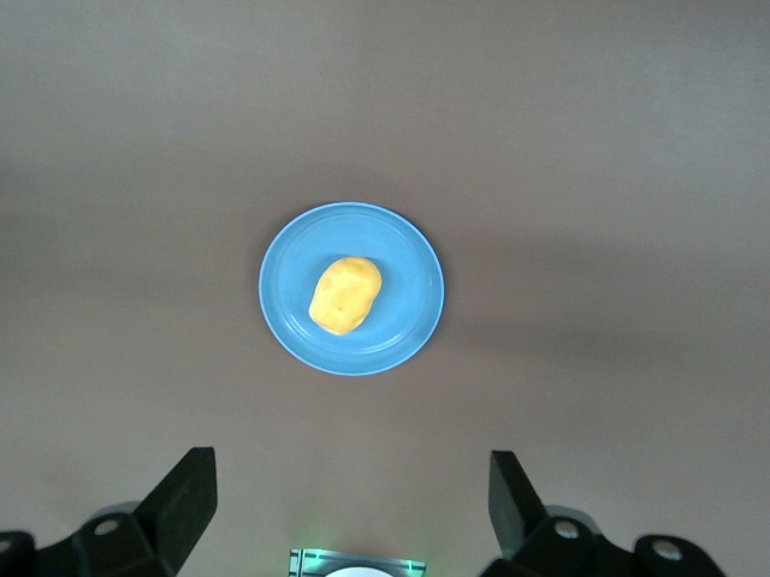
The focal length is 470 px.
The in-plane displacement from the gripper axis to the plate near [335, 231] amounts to 4.2 centimeters left and 8.3 centimeters up.
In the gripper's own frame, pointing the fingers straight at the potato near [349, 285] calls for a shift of 2.5 centimeters left and 2.9 centimeters up.
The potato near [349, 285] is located 31.6 centimeters from the end effector's fingertips.
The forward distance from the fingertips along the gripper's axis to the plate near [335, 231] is 34.7 centimeters.
